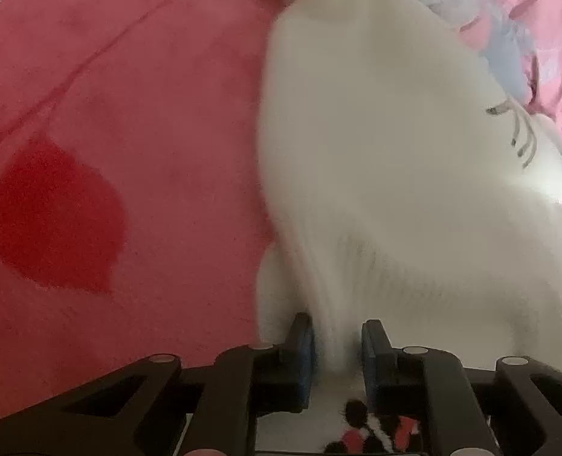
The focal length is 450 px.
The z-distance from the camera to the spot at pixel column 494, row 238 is 24.9 cm.
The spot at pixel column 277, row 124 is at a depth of 19.9 cm.
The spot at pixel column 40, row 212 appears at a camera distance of 11.8 cm.
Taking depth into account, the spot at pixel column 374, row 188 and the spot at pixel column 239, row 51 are 10.8 cm apart.
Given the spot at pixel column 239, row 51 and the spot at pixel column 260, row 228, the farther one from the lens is the spot at pixel column 239, row 51.
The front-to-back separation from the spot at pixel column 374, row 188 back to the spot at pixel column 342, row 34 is 8.4 cm.
